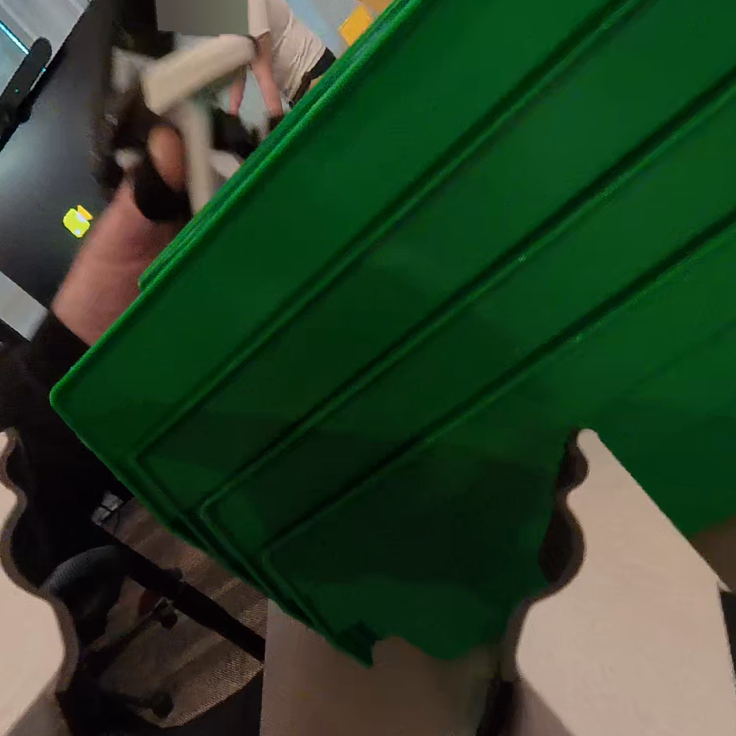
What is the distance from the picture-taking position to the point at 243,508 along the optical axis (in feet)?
0.517

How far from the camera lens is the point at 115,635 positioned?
6.480 ft

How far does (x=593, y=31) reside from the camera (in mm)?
123

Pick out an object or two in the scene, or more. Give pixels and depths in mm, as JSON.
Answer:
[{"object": "dark screen", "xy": [34, 176], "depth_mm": 3380}, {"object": "green bins", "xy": [528, 270], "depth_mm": 141}, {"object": "person", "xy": [116, 257], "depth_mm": 319}]

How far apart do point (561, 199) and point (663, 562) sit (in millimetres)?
80

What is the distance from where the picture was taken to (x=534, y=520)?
176 mm

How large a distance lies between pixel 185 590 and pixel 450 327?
24.13 inches

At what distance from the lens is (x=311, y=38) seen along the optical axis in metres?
2.314

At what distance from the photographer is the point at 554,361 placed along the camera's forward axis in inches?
5.95

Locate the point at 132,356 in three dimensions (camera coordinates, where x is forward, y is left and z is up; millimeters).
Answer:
(132, 59, 2)

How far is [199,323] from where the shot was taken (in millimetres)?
132

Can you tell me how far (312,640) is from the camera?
27.4cm

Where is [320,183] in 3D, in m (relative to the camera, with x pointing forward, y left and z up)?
(0.125, 0.012, 0.036)
